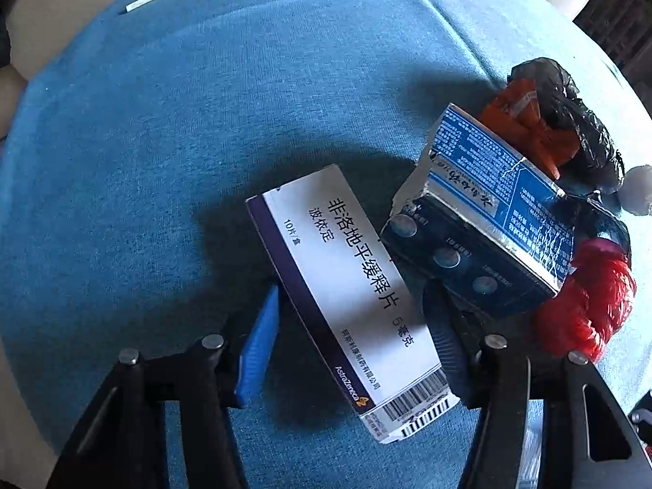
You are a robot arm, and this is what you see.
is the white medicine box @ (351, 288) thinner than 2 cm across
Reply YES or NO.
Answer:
NO.
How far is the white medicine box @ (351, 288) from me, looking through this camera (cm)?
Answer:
10.1 cm, roughly.
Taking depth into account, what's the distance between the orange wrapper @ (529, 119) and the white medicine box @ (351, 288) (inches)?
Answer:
Looks like 5.5 in.
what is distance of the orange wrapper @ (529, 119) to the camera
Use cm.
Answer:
The camera is 14.5 cm from the orange wrapper @ (529, 119).
